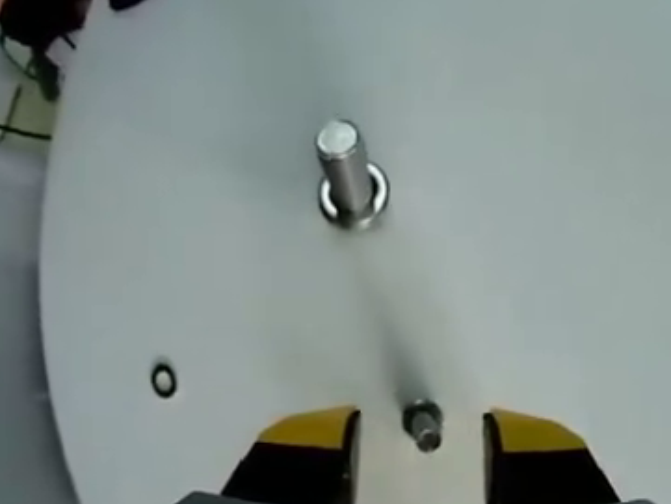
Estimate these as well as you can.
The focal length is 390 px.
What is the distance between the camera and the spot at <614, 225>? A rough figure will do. Roughly 18cm.
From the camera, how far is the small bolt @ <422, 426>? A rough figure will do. Roughly 15cm.
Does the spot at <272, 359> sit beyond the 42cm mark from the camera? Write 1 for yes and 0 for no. 0
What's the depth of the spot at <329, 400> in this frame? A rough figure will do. That's 18cm.
